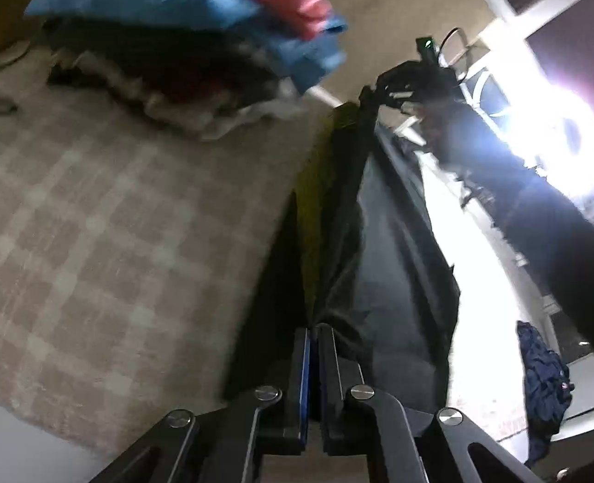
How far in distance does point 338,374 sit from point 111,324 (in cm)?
11.7

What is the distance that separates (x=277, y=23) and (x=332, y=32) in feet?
0.236

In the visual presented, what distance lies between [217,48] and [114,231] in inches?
5.17

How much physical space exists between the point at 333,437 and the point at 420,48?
403 millimetres

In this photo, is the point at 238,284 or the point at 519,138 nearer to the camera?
the point at 238,284

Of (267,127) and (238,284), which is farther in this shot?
(267,127)

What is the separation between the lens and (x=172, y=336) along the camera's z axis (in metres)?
0.138

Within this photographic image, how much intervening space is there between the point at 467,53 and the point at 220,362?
0.678m

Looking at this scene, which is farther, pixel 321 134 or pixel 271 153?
pixel 321 134

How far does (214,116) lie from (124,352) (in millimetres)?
174

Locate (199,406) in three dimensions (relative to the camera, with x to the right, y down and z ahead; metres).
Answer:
(-0.054, 0.086, 0.125)

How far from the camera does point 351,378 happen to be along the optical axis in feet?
0.269

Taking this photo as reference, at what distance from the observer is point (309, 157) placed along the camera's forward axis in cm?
31.2

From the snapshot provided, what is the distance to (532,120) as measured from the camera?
487 millimetres

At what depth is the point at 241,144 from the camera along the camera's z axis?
9.93 inches

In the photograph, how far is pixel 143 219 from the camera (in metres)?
0.160

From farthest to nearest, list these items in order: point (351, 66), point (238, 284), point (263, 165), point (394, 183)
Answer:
point (351, 66) → point (394, 183) → point (263, 165) → point (238, 284)

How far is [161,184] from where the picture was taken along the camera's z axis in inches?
7.10

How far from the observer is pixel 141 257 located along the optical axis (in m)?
0.148

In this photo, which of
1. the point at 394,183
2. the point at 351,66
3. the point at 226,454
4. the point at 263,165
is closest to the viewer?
the point at 226,454

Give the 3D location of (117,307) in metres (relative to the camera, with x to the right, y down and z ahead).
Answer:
(-0.097, 0.033, 0.126)

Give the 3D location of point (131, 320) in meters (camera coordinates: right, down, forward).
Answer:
(-0.090, 0.040, 0.128)

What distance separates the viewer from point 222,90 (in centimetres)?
18.0
